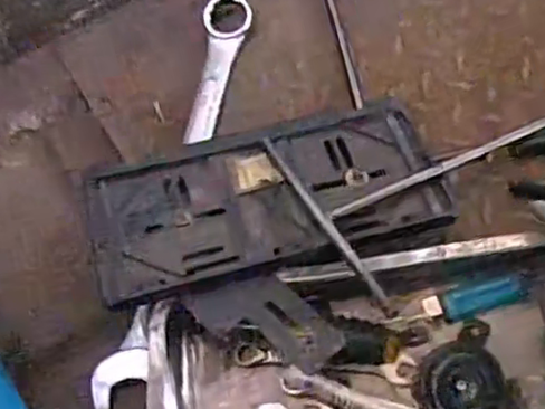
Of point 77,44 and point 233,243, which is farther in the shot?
point 77,44

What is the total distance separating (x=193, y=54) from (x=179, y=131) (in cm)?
7.9

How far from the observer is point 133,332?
60.2 cm

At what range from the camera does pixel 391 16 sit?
0.71 meters

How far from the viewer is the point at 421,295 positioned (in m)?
0.58

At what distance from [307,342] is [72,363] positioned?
0.24m

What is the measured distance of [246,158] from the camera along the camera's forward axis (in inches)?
24.46

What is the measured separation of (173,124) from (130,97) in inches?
2.09

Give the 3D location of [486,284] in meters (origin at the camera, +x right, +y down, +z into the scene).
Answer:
(0.169, 0.063, 0.575)

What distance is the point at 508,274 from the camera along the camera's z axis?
0.57 m

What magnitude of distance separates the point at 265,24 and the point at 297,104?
9.5 cm

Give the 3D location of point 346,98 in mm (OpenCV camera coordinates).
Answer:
(68, -97, 673)

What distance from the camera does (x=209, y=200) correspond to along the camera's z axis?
0.60 m

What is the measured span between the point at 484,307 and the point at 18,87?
464mm

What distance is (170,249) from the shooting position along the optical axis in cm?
57.3

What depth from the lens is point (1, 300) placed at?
0.65 meters

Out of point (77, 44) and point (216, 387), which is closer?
point (216, 387)

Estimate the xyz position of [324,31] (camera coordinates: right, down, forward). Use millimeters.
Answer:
(50, -165, 703)

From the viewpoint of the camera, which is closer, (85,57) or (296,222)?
(296,222)

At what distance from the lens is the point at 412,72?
68.2cm

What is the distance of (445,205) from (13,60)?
16.47 inches
